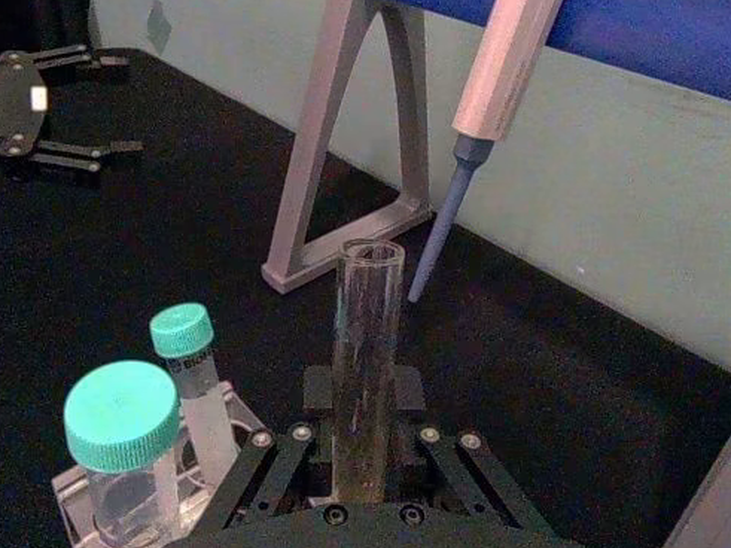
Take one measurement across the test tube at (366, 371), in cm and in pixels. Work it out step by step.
Actual size ≈ 1.5 cm
Opposite edges: (332, 369), (393, 373)
Size in pixels = √((393 − 332)² + (373 − 369)²) = 61 px
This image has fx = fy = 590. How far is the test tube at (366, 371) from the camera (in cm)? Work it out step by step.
Distance = focal length × actual size ÷ size in pixels = 590 × 1.5 ÷ 61 = 14.5 cm
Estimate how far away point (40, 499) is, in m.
0.28
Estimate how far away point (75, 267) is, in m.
0.43
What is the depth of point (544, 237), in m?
0.45
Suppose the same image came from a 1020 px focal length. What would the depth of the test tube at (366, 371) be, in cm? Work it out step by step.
Distance = focal length × actual size ÷ size in pixels = 1020 × 1.5 ÷ 61 = 25.1 cm
